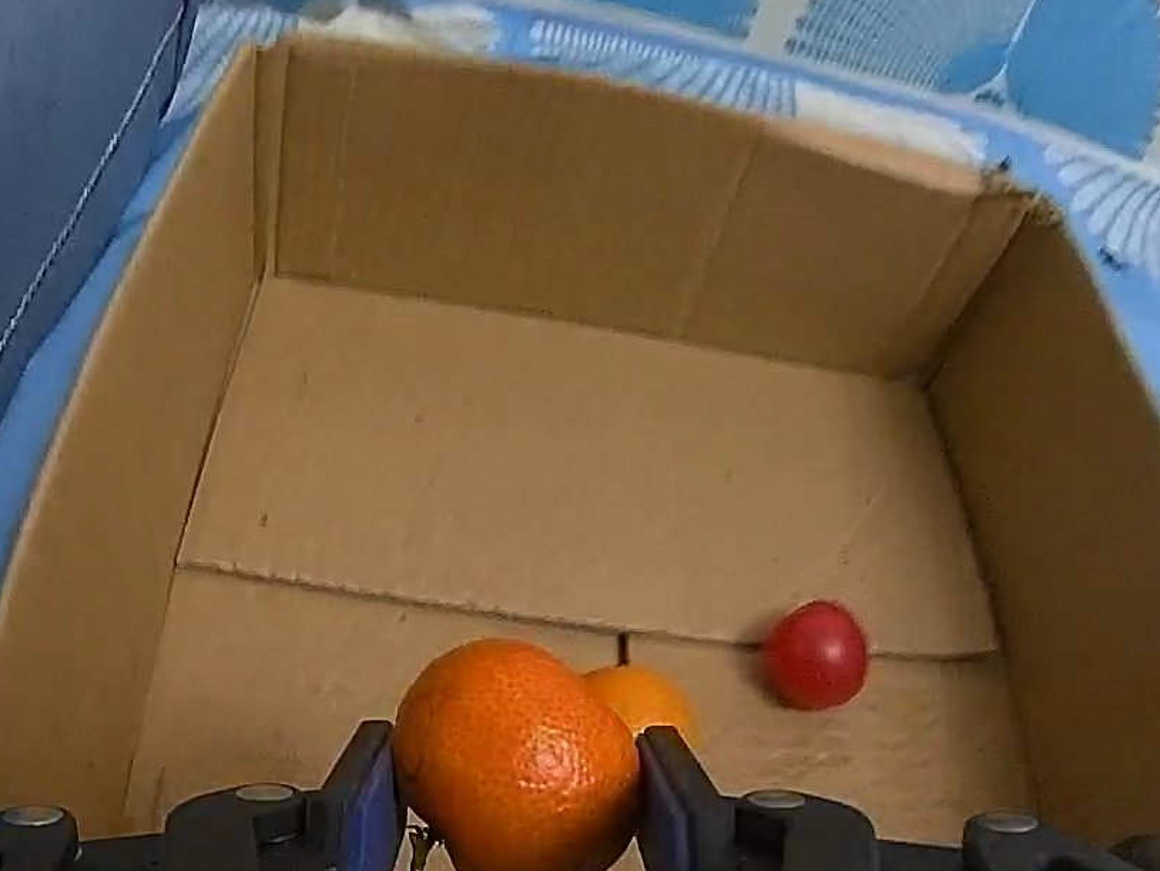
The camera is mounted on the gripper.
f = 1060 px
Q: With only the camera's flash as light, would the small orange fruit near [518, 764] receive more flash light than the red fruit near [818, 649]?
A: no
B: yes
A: B
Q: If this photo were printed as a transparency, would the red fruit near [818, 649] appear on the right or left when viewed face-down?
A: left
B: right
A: A
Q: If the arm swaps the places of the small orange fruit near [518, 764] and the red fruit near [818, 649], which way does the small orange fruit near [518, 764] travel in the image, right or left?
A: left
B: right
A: B
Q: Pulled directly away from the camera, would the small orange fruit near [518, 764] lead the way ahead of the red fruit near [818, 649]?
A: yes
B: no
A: B
